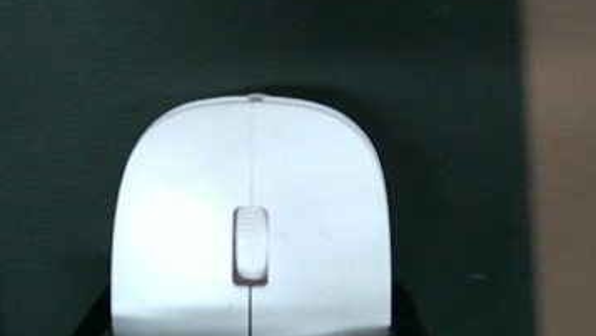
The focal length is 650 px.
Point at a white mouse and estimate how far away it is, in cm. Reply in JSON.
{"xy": [252, 261], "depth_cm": 13.7}
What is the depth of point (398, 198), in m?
0.162
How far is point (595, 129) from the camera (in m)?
0.159
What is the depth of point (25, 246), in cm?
16.5
